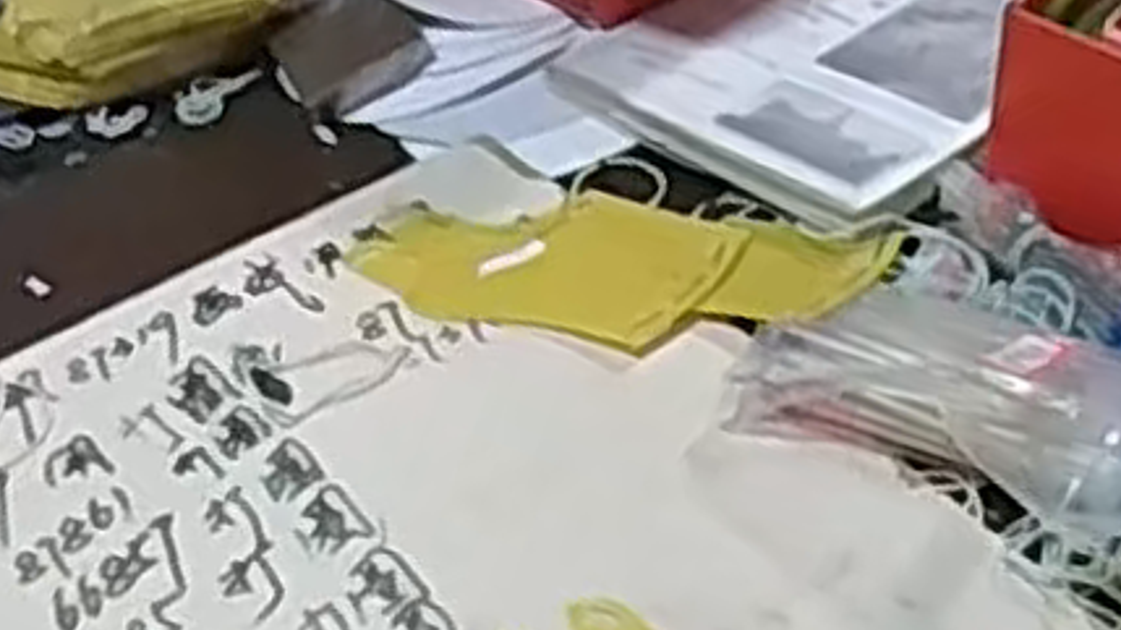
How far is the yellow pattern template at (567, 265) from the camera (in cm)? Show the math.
Opposite edges: (357, 239), (707, 300)
True size ~ 14.6 cm
Apparent size = sqrt((707 - 357)**2 + (300 - 239)**2) = 355 px
Focal length ~ 1740 px
Distance = focal length * true size / apparent size = 1740 * 14.6 / 355 = 71.6 cm
